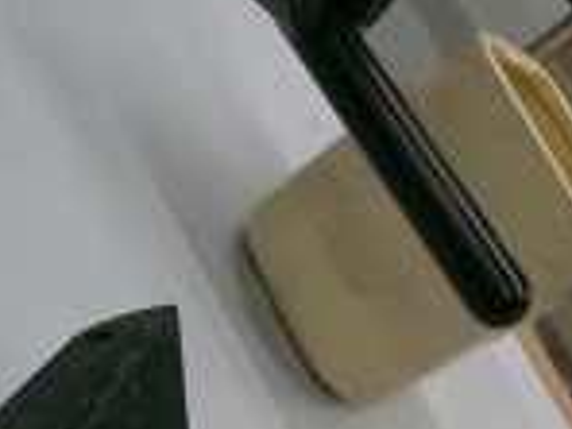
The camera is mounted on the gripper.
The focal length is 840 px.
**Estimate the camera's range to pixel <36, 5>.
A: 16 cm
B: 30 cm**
B

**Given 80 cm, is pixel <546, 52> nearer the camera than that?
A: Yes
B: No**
B

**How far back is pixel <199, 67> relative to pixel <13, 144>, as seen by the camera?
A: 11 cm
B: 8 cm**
A

